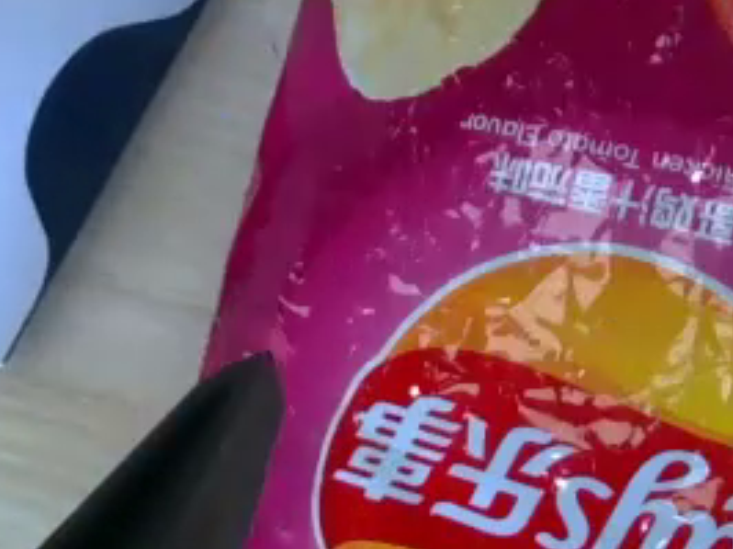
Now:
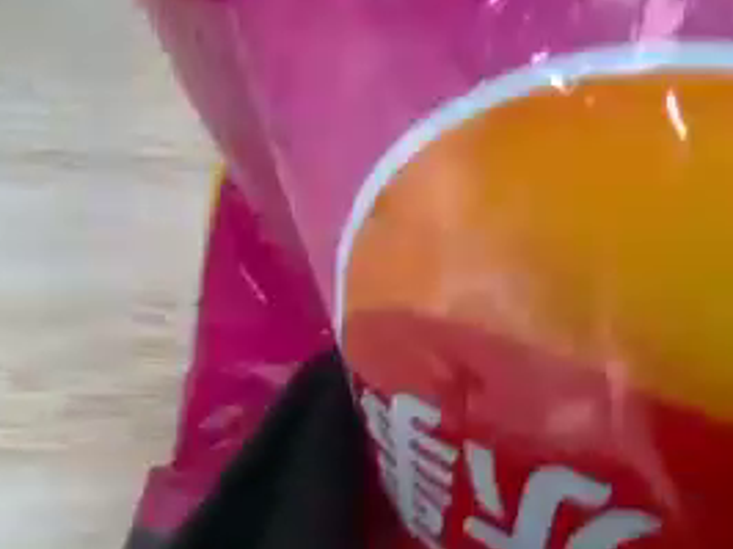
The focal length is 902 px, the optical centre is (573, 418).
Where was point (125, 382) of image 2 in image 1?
hidden
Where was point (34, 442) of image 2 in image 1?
hidden
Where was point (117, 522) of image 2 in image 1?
out of view
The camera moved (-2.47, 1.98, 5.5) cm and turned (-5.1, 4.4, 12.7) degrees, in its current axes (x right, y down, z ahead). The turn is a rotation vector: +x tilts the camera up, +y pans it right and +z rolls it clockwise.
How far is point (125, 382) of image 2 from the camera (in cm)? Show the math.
Same point in image 1: hidden, so can't triangulate
Depth ≈ 14.1 cm
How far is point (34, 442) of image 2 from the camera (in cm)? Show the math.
Same point in image 1: hidden, so can't triangulate
Depth ≈ 14.0 cm
